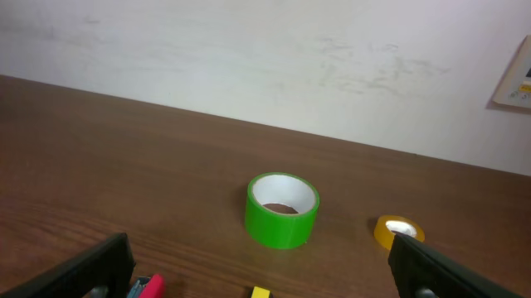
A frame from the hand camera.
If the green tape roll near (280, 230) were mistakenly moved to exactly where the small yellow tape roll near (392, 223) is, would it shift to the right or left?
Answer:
Right.
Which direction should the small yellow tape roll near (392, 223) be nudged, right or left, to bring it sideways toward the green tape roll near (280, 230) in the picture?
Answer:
Left.
